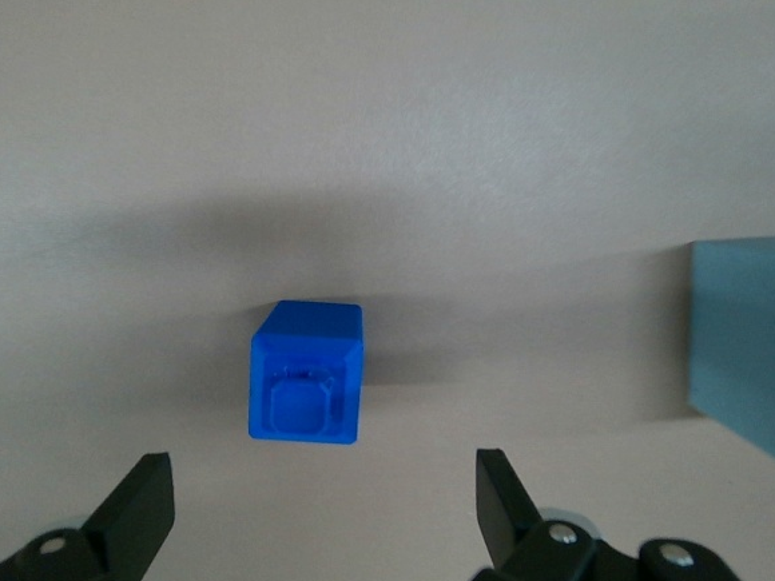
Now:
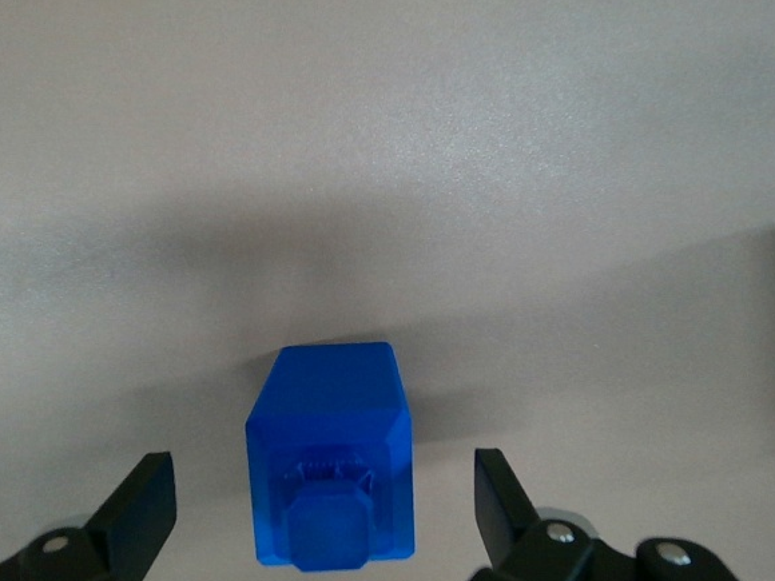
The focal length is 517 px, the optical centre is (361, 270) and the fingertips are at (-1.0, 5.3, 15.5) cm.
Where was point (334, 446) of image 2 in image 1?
[309, 358]
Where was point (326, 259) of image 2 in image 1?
[318, 239]
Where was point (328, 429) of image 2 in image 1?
[306, 348]
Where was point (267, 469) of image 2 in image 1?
[263, 368]
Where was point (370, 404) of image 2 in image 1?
[338, 335]
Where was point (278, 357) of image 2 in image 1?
[276, 306]
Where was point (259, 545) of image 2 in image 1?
[253, 421]
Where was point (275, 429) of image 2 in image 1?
[271, 344]
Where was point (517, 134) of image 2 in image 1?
[471, 160]
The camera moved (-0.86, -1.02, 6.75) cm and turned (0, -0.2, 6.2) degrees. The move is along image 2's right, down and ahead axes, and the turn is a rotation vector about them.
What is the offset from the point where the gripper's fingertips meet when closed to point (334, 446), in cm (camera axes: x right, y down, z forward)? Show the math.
Same point in image 1: (309, 358)
Lens distortion: small
Without the rotation = (309, 358) rotated by (0, 0.2, -6.2) degrees = (321, 363)
Disparity in y = 363 - 446 = -83 px
Pixels from centre = 363 - 270 = 93 px
Depth = (focal length · move down - pixels from centre · move ahead) / disparity = (517 · (-1.02) - 93 · 6.75) / (-83) = (-527.34 - 627.75) / (-83) = -1155.09 / (-83) = 13.9 cm
Right of the camera = (x - centre x) · depth / focal length = (334 - 361) · 13.9 / 517 = -0.7 cm
Down from the camera = (y - centre y) · depth / focal length = (446 - 270) · 13.9 / 517 = 4.7 cm
Offset = (right, down, depth) - fingertips = (-0.7, 4.7, 13.9) - (-1.0, 5.3, 15.5) = (0.3, -0.6, -1.6) cm
Between the fingers? yes
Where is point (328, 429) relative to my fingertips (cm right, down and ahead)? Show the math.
Same point in image 1: (306, 348)
Lens distortion: small
Without the rotation = (306, 348) rotated by (0, 0.2, -6.2) degrees = (317, 353)
Disparity in y = 353 - 429 = -76 px
Pixels from centre = 353 - 270 = 83 px
Depth = (focal length · move down - pixels from centre · move ahead) / disparity = (517 · (-1.02) - 83 · 6.75) / (-76) = (-527.34 - 560.25) / (-76) = -1087.59 / (-76) = 14.3 cm
Right of the camera = (x - centre x) · depth / focal length = (328 - 361) · 14.3 / 517 = -0.9 cm
Down from the camera = (y - centre y) · depth / focal length = (429 - 270) · 14.3 / 517 = 4.4 cm
Offset = (right, down, depth) - fingertips = (-0.9, 4.4, 14.3) - (-1.0, 5.3, 15.5) = (0.1, -0.9, -1.2) cm
Between the fingers? maybe
